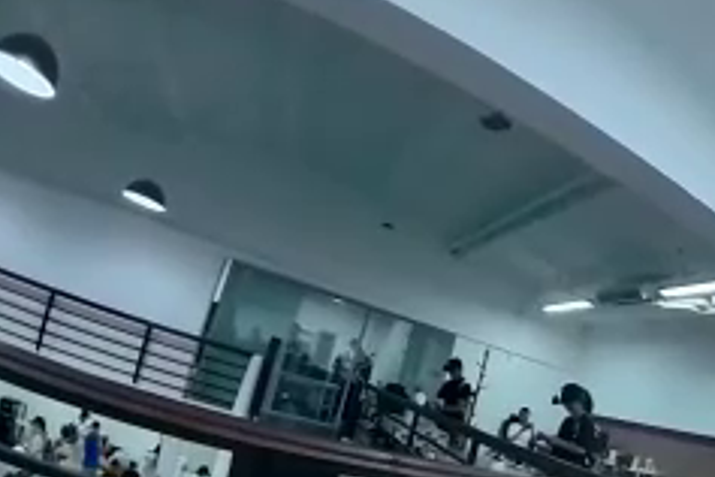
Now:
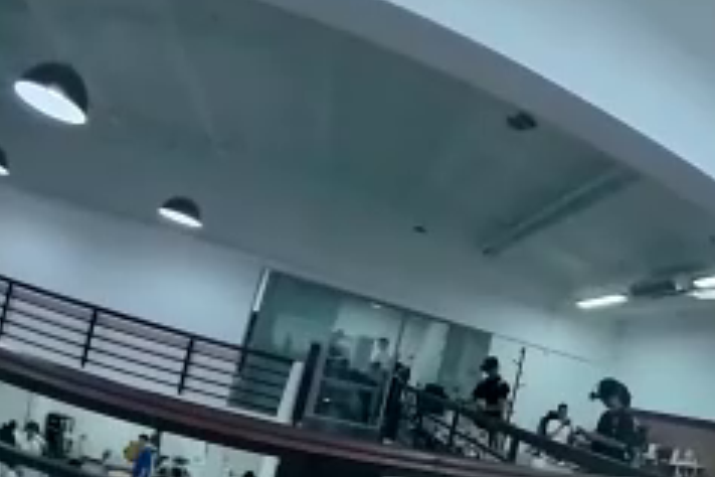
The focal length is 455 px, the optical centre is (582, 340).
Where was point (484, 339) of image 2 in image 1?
[448, 340]
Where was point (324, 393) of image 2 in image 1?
[282, 389]
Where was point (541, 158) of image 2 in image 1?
[514, 160]
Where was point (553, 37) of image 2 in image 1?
[533, 39]
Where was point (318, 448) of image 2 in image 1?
[277, 444]
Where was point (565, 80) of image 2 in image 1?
[543, 82]
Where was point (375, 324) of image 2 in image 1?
[337, 320]
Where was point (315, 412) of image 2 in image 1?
[272, 407]
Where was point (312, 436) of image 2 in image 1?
[270, 431]
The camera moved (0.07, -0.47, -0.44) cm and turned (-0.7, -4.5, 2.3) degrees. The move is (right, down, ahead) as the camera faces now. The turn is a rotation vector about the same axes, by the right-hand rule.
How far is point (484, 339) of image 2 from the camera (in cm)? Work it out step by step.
In image 1: (448, 340)
Lens distortion: small
Corrected for the turn = (448, 340) rotated by (0.7, 4.5, -2.3) degrees = (486, 339)
Disparity in x = 486 − 484 = 2 px, too small to triangulate
Depth ≈ 605.9 cm
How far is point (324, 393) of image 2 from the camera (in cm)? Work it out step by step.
In image 1: (282, 389)
Lens distortion: too large to triangulate
Depth ≈ 584.2 cm
